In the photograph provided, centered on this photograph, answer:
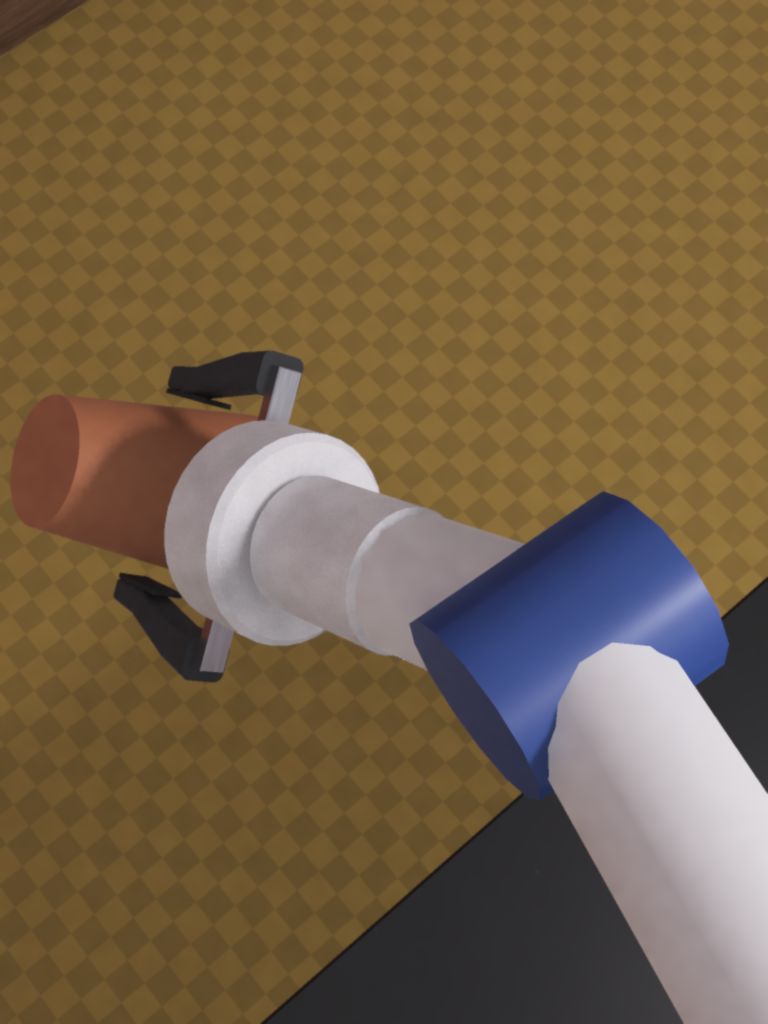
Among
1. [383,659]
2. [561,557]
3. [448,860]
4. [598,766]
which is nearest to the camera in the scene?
[598,766]

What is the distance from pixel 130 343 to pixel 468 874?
4.329ft

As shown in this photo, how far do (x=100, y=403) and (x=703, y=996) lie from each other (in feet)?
1.124

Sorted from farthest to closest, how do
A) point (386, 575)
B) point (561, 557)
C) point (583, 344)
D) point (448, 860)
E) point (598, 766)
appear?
point (583, 344), point (448, 860), point (386, 575), point (561, 557), point (598, 766)

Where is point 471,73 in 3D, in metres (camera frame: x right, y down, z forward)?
(0.138, -0.693, 2.085)

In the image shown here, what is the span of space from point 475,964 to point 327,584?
0.381m

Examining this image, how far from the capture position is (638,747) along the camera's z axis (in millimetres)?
342

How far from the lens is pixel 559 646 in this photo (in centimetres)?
36.0

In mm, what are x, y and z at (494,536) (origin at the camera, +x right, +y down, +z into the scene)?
(35, 8, 418)

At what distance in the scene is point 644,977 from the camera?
0.732 meters

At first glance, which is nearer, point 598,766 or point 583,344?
point 598,766

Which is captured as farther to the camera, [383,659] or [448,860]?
[383,659]

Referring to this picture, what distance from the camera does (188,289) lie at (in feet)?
6.398

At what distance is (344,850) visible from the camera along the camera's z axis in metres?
1.664

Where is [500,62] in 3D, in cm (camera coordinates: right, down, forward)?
(18.5, -71.3, 209.2)

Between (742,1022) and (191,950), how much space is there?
4.672 ft

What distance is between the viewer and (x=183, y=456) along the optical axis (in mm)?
551

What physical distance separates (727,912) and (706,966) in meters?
0.013

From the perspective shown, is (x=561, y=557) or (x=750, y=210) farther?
(x=750, y=210)

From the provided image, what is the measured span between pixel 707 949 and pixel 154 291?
1743 millimetres

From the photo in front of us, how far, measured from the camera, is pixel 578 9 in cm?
212.8

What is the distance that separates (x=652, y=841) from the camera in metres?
0.329

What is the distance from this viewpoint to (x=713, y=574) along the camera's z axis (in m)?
1.791
